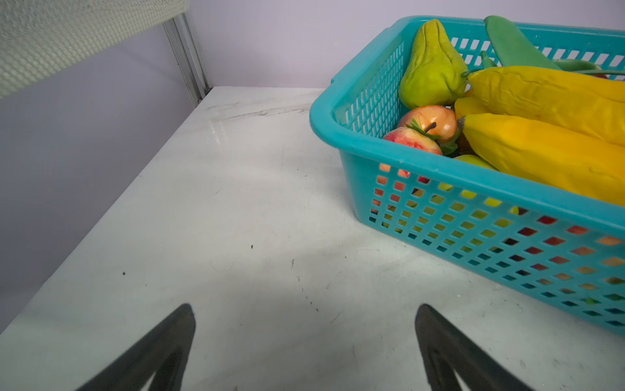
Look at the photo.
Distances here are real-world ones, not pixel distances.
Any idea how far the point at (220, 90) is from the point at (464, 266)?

43.4 centimetres

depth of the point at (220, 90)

40.8 centimetres

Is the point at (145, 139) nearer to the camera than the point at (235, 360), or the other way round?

the point at (235, 360)

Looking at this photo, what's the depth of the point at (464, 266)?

17.1 centimetres

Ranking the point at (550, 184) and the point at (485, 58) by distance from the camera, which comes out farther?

the point at (485, 58)

